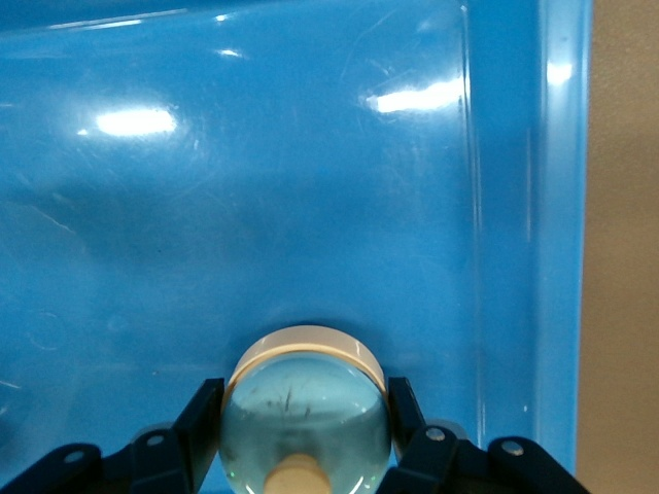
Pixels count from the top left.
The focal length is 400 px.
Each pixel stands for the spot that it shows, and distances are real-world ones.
Pixel (x=236, y=300) is how far from pixel (x=464, y=414)?
Answer:
I'd say 10.6 cm.
Find the depth of pixel (x=464, y=414).
Answer:
Maybe 16.6 cm.
Which is the more faraway one, pixel (x=469, y=171) or pixel (x=292, y=410)?
Answer:
Pixel (x=469, y=171), by depth.
depth of pixel (x=616, y=89)
Answer:
It's 13.8 cm away.
Checking: how far is pixel (x=236, y=300) from my camera right now?
Answer:
Maybe 15.6 cm.
For the log: distance between pixel (x=616, y=89) and pixel (x=292, y=410)?
Answer:
approx 15.4 cm
